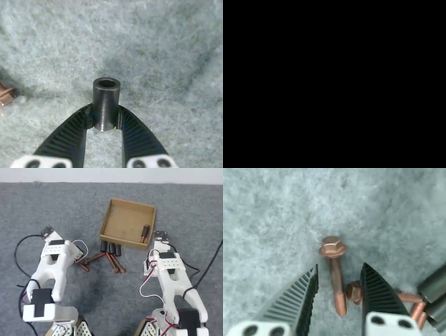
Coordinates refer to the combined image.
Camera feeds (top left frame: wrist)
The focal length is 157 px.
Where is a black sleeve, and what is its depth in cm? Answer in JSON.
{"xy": [106, 101], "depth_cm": 10.7}
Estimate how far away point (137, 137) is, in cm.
9.4
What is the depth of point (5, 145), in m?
0.156
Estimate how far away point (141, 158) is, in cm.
7.8
